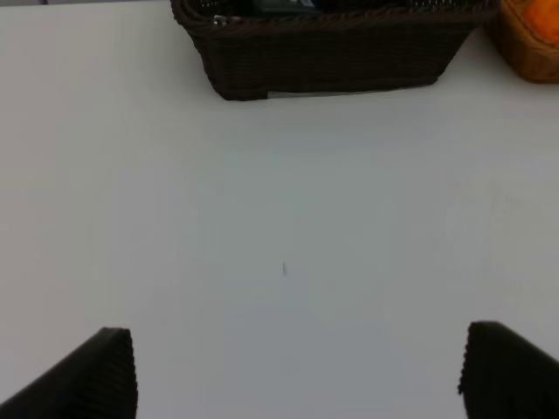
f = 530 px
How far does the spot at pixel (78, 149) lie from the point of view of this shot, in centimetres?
46.5
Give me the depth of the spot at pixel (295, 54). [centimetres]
45.9
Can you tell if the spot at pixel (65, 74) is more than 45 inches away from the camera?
No.
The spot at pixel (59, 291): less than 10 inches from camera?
No.
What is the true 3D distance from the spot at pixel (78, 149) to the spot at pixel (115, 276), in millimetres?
137
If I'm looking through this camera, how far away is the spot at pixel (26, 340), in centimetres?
35.9
